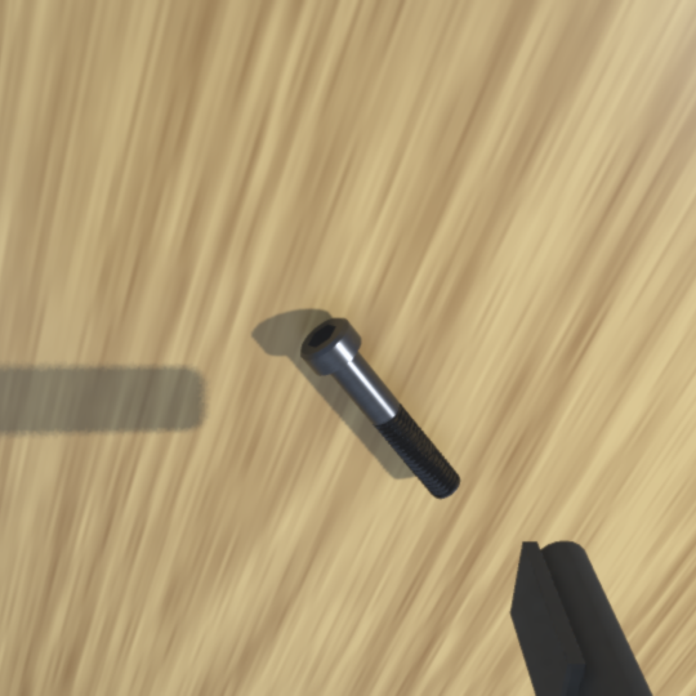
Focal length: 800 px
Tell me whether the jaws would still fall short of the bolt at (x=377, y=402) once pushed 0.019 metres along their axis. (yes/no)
Yes.

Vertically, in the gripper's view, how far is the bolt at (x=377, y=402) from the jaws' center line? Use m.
Up 0.004 metres.

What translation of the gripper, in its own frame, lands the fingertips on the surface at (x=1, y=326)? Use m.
Left 0.052 metres, up 0.019 metres, forward 0.053 metres.

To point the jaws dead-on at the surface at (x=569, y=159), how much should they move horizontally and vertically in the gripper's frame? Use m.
Right 0.063 metres, up 0.053 metres.

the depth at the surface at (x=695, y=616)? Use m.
0.219 metres.

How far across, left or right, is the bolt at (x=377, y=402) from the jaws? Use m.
Right 0.027 metres.

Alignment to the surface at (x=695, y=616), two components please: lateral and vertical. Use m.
Right 0.119 metres, down 0.074 metres.

